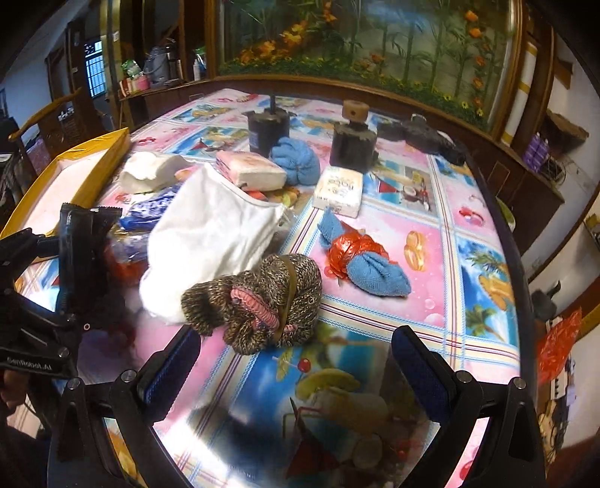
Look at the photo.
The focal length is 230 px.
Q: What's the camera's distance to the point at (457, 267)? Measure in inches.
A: 7.6 inches
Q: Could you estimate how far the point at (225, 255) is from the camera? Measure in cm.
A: 13.4 centimeters
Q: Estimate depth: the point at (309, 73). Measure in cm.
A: 102.5 centimeters
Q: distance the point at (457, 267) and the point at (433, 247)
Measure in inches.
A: 1.3 inches
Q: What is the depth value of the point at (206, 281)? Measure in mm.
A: 123 millimeters
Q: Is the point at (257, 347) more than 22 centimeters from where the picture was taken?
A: Nope
